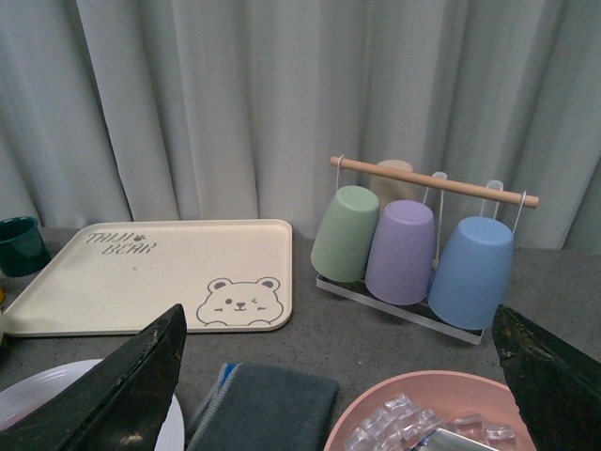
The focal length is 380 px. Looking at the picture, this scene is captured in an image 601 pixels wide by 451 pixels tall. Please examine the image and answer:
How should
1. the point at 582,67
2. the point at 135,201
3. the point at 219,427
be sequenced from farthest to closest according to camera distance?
the point at 135,201, the point at 582,67, the point at 219,427

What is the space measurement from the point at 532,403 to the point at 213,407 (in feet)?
1.13

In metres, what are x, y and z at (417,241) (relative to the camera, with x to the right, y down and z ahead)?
(0.126, 0.013, 0.403)

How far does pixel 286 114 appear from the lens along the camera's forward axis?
572 mm

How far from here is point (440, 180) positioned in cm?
46.6

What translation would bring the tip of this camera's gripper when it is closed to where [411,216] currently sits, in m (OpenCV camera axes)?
(0.112, -0.037, 0.305)

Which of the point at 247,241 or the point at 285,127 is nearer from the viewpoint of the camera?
the point at 285,127

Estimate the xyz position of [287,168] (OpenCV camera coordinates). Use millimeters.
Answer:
(-22, -102, 622)

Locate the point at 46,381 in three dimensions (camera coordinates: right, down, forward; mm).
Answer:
(-263, 156, 382)

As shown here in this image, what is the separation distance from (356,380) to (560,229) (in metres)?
0.46

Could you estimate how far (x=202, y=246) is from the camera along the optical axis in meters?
0.64

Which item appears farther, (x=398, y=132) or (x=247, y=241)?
(x=247, y=241)

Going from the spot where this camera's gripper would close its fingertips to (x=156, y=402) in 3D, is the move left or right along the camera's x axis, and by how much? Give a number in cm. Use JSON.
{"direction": "left", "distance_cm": 4.0}

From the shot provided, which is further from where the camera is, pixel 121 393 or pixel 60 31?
pixel 60 31

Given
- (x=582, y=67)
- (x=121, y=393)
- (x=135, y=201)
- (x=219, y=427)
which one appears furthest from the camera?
(x=135, y=201)

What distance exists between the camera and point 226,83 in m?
0.54

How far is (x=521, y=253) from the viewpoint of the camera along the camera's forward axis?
0.63 metres

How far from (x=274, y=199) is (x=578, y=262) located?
1.685 ft

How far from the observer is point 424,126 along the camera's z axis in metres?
0.56

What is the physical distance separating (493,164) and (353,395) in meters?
0.41

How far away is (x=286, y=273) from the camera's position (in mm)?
572

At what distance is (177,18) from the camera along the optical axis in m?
0.48

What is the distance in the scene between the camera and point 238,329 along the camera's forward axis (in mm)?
471

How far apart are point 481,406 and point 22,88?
0.73m

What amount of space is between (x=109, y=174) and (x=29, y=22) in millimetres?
235

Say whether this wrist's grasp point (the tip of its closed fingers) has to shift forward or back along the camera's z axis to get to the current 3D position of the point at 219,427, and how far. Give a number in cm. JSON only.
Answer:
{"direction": "forward", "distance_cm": 25.1}

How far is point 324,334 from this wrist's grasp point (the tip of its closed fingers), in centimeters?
38.8
